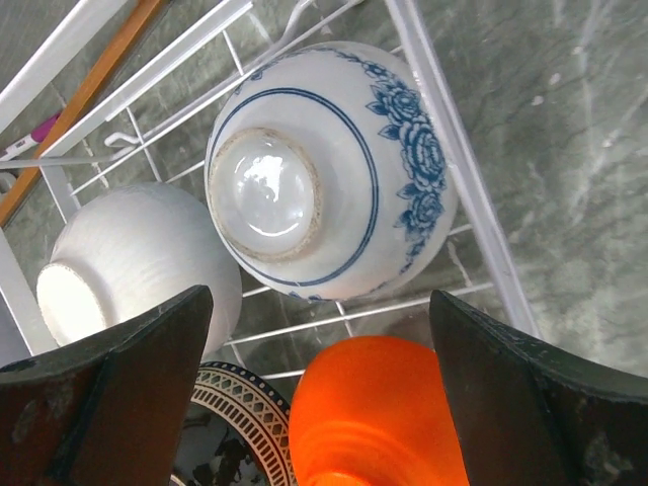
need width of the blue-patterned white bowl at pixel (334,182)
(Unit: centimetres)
9.1 cm.
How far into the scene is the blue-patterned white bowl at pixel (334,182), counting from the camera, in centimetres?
13.3 cm.
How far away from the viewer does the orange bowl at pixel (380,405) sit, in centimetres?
16.2 cm.
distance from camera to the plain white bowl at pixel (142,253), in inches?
7.6 in.
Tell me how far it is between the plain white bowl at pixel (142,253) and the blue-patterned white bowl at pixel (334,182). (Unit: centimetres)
11.3 cm.
